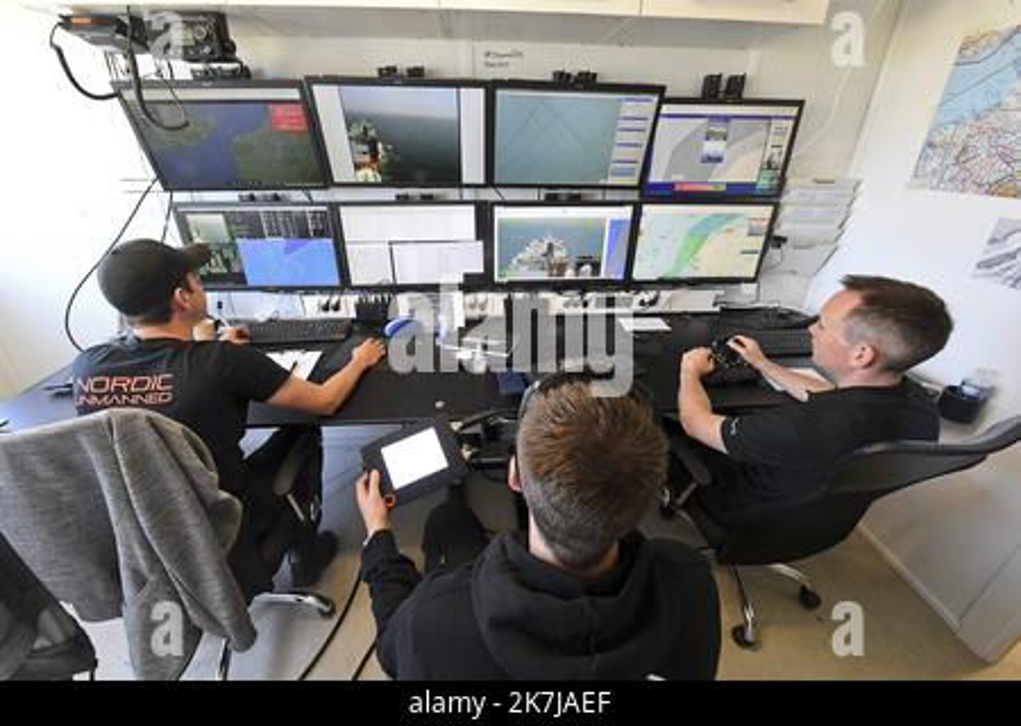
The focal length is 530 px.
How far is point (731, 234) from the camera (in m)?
1.776
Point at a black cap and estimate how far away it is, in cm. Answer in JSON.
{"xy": [146, 273], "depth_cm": 114.8}
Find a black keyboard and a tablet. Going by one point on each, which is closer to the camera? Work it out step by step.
Black keyboard: pixel (298, 330), depth ≈ 168.6 cm
Tablet: pixel (416, 459), depth ≈ 117.1 cm
Compare the depths: 117.1 < 168.6
Closer to the camera: tablet
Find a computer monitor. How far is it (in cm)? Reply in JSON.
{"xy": [228, 134], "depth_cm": 150.5}
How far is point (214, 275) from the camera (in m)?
1.678
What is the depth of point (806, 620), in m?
1.552
